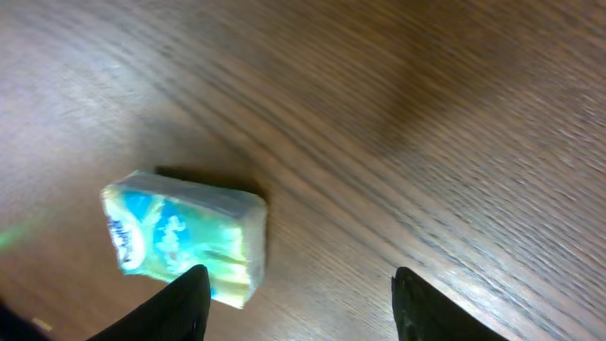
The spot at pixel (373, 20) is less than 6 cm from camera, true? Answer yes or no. no
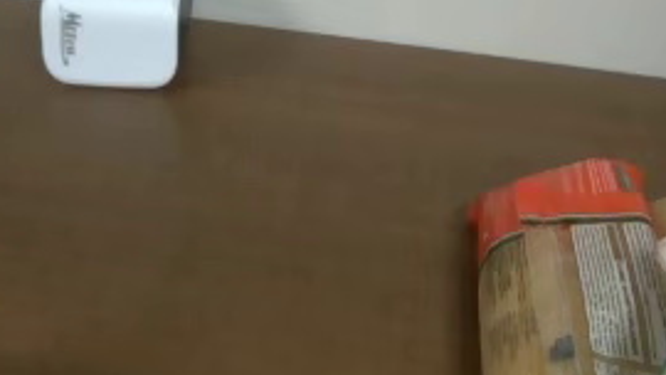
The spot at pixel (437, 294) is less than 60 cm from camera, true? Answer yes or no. yes
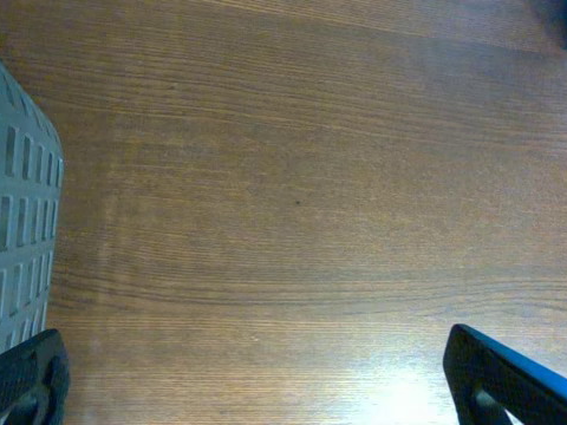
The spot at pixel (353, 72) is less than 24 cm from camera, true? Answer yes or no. no
